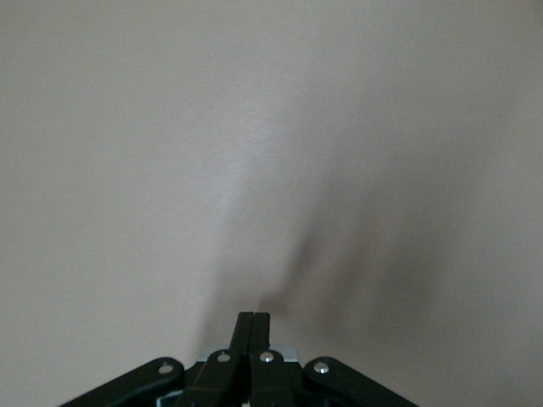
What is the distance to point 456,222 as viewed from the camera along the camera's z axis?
0.555 ft

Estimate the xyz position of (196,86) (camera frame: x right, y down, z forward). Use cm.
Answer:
(-4.1, -6.5, 17.5)

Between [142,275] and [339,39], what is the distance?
163 mm

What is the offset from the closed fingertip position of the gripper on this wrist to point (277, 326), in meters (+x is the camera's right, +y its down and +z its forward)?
(0.012, 0.001, 0.009)

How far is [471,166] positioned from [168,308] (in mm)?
176

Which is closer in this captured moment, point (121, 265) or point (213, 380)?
point (213, 380)

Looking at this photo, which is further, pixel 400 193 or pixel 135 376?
pixel 400 193

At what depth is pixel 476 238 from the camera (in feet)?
0.554

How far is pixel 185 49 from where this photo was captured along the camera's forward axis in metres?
0.175

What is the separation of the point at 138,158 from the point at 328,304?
0.419 ft

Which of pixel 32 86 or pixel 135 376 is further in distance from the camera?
pixel 32 86

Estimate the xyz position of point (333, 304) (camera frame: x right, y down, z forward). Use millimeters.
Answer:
(31, 51, 172)

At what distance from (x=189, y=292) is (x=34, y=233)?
9.2 cm

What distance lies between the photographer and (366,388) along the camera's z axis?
0.325 feet

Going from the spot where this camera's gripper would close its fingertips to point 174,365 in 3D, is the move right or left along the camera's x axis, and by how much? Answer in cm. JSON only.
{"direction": "left", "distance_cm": 2.4}

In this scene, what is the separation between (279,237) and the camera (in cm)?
17.3

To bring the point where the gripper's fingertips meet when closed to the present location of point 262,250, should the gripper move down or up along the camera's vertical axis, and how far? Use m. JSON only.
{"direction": "up", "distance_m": 0.039}

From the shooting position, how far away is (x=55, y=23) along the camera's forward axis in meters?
0.178

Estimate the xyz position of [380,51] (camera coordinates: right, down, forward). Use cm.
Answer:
(5.5, -8.1, 17.0)

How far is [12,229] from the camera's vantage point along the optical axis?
179 millimetres

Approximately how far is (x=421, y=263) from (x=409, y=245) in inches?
0.44

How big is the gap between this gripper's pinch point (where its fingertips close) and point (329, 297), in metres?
0.043

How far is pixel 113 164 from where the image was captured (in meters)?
0.177

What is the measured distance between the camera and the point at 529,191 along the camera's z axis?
167 mm

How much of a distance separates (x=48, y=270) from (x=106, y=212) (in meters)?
0.046
